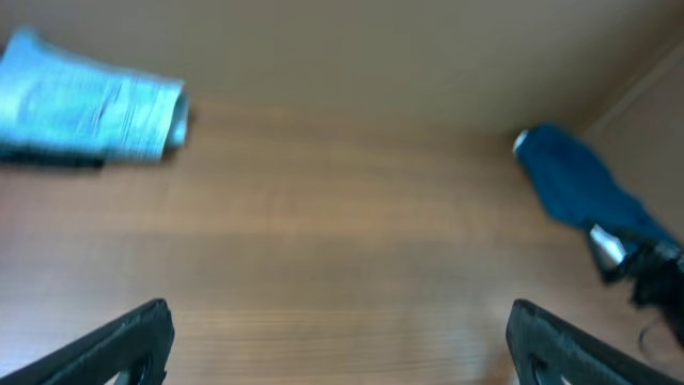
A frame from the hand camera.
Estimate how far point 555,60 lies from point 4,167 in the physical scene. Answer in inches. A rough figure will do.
42in

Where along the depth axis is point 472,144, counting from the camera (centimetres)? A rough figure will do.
91cm

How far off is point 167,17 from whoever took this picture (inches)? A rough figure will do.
24in

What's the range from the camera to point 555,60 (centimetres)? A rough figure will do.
81cm

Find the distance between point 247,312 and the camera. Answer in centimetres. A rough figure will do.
43cm

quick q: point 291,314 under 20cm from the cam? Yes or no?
no

